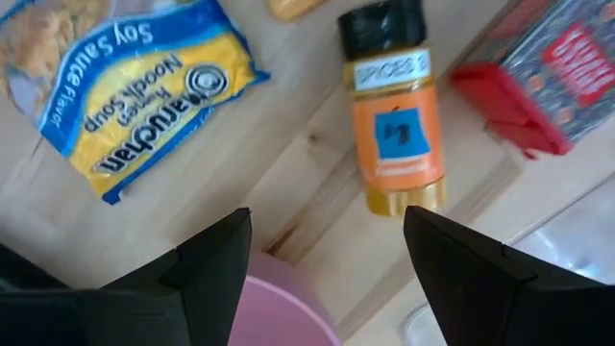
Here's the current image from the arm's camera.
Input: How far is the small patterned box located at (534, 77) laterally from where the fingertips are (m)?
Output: right 0.098 m
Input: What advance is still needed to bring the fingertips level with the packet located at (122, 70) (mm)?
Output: 76 mm
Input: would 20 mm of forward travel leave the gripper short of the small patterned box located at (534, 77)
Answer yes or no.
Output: yes
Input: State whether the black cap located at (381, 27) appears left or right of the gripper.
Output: right
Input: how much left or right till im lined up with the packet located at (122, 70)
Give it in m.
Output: left 0.107 m
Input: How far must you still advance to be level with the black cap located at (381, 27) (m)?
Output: 0.066 m
